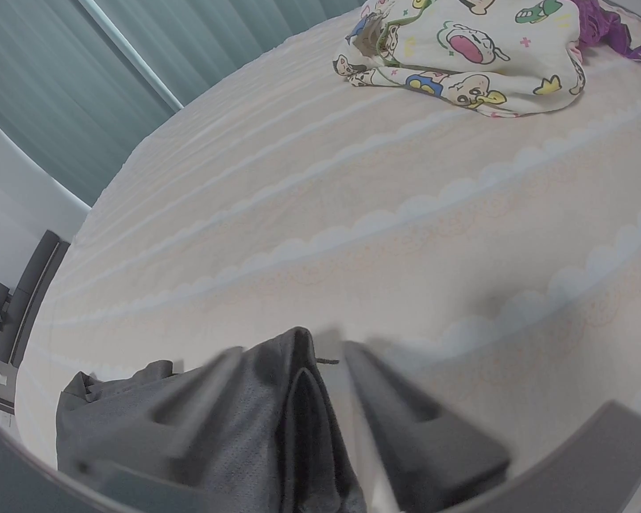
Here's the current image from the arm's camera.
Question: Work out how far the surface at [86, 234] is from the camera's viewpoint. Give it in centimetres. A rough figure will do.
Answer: Around 51 centimetres.

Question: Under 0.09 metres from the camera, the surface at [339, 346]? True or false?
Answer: False

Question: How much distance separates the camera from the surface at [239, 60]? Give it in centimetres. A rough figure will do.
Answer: Maybe 98 centimetres.

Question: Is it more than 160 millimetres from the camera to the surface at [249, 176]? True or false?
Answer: True

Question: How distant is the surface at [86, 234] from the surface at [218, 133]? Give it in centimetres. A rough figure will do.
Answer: 62 centimetres or so.

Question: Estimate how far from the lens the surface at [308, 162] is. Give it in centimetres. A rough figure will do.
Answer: Close to 20 centimetres.

